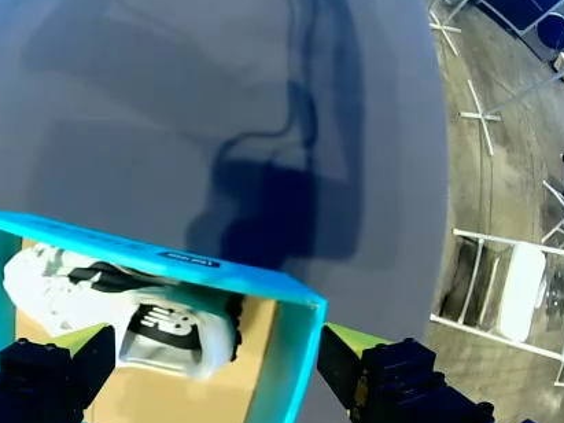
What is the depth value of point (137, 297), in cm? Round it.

22cm

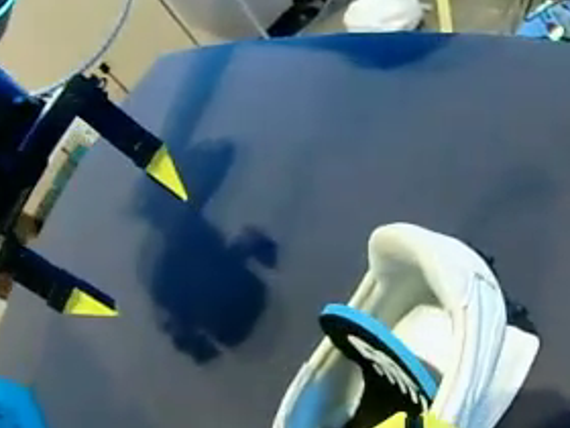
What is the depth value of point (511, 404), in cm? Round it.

21cm

